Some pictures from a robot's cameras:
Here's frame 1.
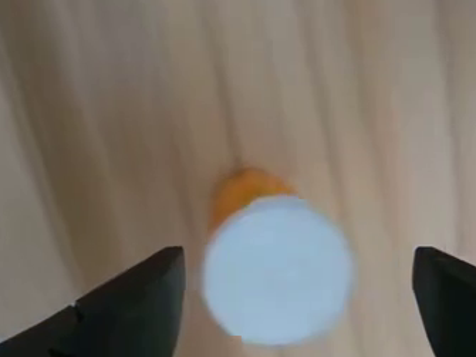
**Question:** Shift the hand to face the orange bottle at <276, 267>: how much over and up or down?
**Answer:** 0.7 cm to the left / 1.5 cm down

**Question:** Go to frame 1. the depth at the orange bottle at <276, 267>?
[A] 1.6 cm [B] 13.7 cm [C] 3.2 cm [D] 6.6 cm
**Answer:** B

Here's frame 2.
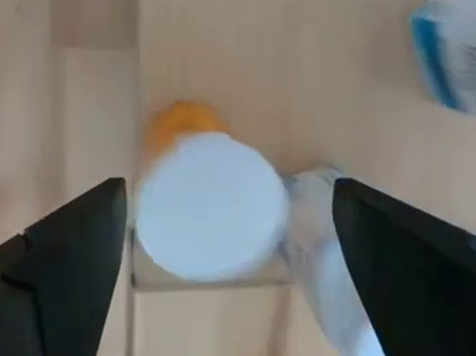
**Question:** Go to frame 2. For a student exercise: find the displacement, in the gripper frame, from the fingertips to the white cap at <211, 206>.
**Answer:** 0.6 cm to the left / 1.1 cm down / 1.2 cm forward

